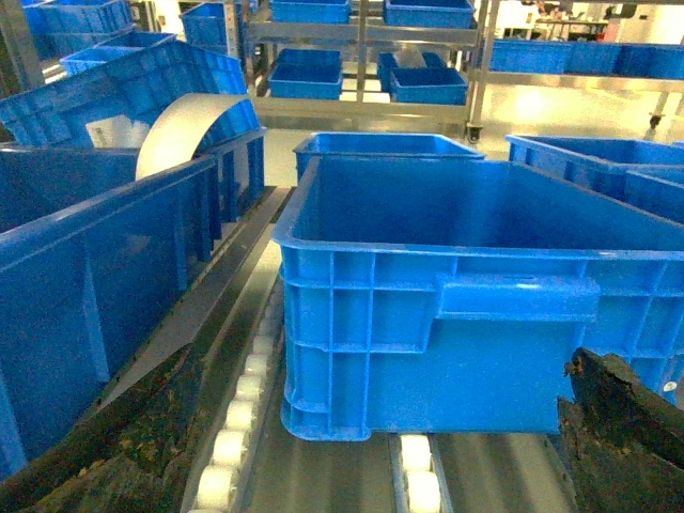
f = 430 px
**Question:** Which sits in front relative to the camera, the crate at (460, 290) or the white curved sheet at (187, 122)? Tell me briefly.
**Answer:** the crate

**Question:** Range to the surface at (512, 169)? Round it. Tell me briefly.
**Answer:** Looks like 66 centimeters.

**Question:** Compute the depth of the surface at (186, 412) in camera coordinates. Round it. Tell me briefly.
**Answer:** Its depth is about 9 centimeters.

